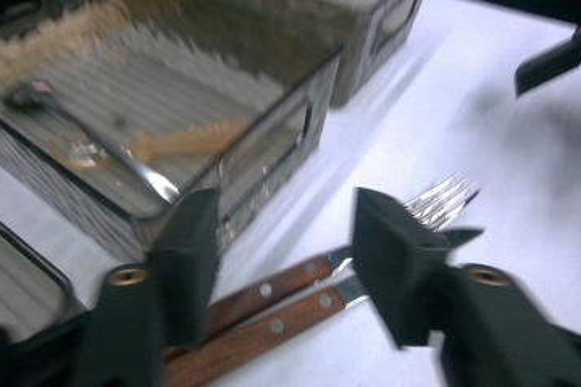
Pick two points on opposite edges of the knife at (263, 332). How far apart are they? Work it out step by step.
Actual size: about 1.5 cm
Edge pixels: (257, 319), (272, 349)
Size in the image = sqrt((272 - 257)^2 + (349 - 319)^2) = 34 px
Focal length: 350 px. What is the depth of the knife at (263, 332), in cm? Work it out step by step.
Depth = focal length * actual size / size in the image = 350 * 1.5 / 34 = 15.4 cm
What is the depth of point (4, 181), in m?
0.221
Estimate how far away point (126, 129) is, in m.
0.255
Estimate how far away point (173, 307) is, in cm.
7.3
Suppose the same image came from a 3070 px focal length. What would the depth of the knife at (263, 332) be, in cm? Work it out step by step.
Depth = focal length * actual size / size in the image = 3070 * 1.5 / 34 = 135.4 cm
